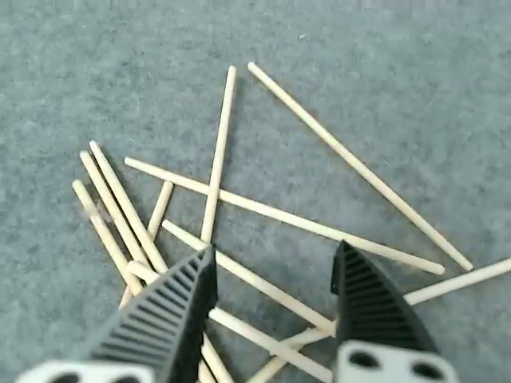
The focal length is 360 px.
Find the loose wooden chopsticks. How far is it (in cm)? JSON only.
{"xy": [219, 160], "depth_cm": 17.3}
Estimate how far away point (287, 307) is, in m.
0.155
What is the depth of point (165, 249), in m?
0.164
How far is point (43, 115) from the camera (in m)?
0.184
